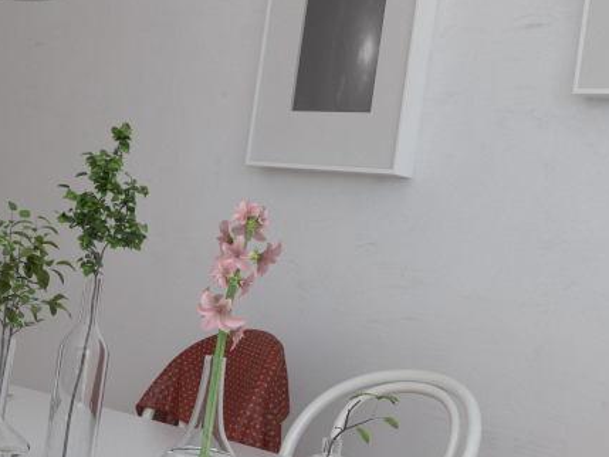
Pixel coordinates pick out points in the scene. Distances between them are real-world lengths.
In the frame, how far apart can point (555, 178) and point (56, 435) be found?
3.42 feet

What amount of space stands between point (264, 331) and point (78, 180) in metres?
0.99

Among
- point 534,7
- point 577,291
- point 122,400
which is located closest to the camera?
point 577,291

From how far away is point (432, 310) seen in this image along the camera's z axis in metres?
2.33

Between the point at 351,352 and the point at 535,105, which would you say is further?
the point at 351,352

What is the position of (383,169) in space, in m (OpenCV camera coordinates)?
(0.15, -0.11, 2.40)

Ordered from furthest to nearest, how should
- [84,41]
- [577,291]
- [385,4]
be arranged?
[84,41] > [385,4] > [577,291]

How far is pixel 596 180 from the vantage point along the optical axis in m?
2.10

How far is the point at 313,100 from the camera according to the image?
2567mm

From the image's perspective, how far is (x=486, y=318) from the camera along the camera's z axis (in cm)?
224

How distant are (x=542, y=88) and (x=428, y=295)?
1.44 feet

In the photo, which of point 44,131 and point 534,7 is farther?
point 44,131

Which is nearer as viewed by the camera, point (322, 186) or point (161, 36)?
point (322, 186)

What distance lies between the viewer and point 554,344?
213 centimetres

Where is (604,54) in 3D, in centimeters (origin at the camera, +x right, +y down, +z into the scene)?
(50, -29, 208)

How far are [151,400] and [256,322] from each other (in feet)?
0.98

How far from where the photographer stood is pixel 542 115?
221cm

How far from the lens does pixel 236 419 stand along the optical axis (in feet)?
7.16

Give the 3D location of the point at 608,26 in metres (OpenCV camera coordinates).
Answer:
(0.51, -0.34, 2.08)

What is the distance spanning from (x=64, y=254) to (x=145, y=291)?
0.35 m

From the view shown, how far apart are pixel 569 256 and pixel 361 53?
0.63 meters

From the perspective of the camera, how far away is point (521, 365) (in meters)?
2.17

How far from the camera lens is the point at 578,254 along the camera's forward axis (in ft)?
6.93
